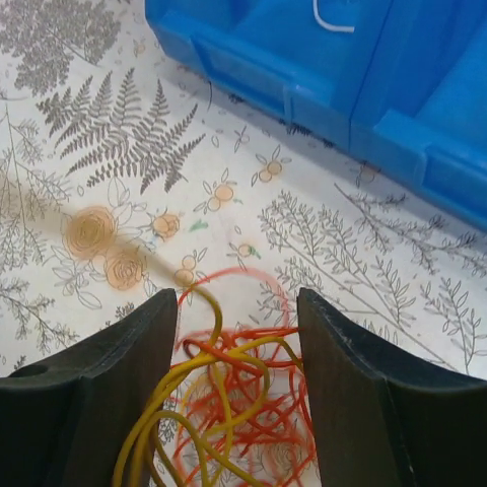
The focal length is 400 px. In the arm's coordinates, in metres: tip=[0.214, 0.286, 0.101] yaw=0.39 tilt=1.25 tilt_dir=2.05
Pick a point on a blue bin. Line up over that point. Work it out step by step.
Blue bin: pixel (440, 91)
Going straight down, the gripper lands at: (272, 333)
Offset right in the image ≈ 0.110 m
Offset up in the image ≈ 0.143 m
Image right, in the arm's axes = (cos(yaw), sin(yaw)) = (cos(0.39), sin(0.39)) = (0.925, 0.380)
Image up, in the arm's axes = (-sin(yaw), cos(yaw)) = (-0.380, 0.925)
Move = offset right × image right + offset up × image up = 0.110 × (0.925, 0.380) + 0.143 × (-0.380, 0.925) = (0.047, 0.174) m
Target = tip + move = (0.214, 0.286) + (0.047, 0.174) = (0.261, 0.460) m
Length of the move = √(0.047² + 0.174²) = 0.180 m
Lined up before moving (within 0.02 m)? 0.180 ≥ 0.02, so no
